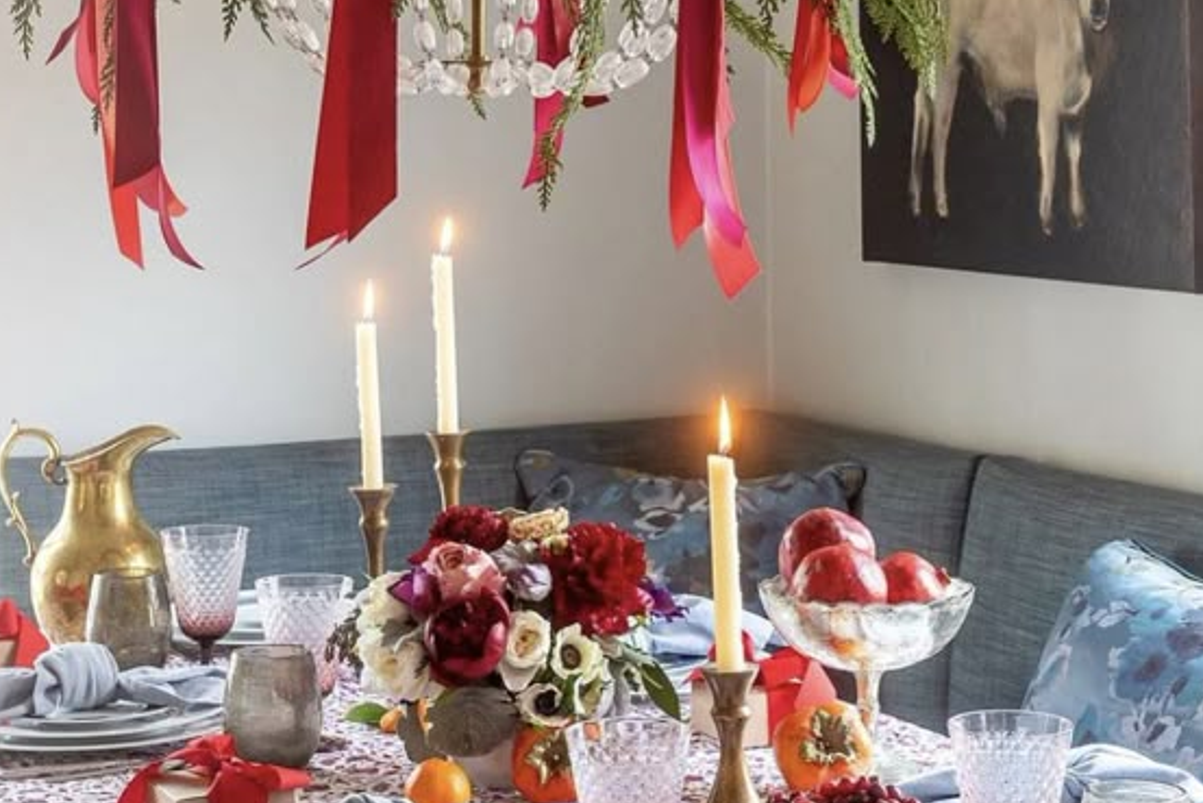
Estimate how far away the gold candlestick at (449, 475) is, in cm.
258.6
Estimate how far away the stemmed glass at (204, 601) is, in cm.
268.0
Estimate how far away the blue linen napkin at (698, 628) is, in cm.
286.9
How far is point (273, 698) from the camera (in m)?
2.291
